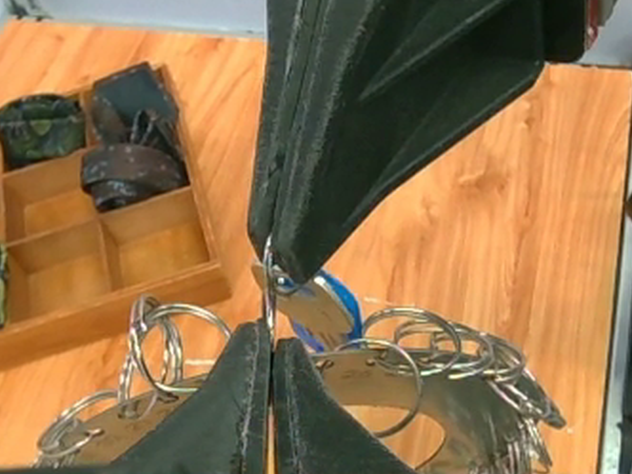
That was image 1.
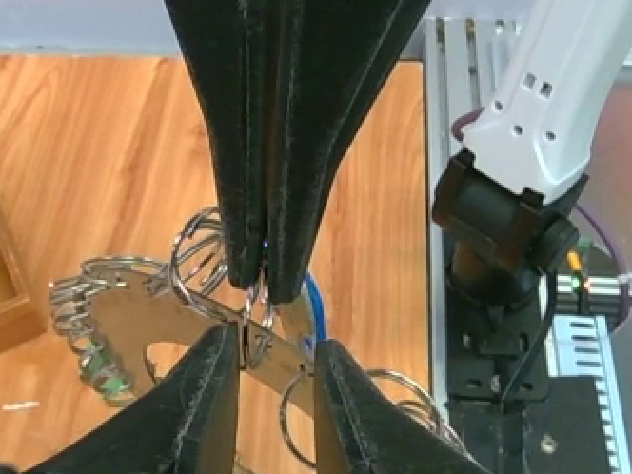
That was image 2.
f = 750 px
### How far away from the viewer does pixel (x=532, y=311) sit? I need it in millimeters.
About 563 mm.

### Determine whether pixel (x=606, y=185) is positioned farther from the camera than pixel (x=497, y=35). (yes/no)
No.

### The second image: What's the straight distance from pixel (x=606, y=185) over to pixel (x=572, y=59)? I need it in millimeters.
About 276 mm.

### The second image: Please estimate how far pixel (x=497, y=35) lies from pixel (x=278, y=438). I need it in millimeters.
About 468 mm.

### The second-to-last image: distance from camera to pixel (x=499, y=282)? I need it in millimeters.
About 593 mm.

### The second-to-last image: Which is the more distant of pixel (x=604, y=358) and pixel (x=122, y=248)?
Pixel (x=122, y=248).

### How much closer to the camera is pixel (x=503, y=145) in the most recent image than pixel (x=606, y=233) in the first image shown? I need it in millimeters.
167 mm.

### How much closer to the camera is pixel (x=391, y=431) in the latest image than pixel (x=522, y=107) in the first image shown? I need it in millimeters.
607 mm.

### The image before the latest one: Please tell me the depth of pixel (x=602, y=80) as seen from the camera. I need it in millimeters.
About 708 mm.

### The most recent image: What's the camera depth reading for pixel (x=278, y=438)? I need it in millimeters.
About 514 mm.

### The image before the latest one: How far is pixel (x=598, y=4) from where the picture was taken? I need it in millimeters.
About 168 mm.

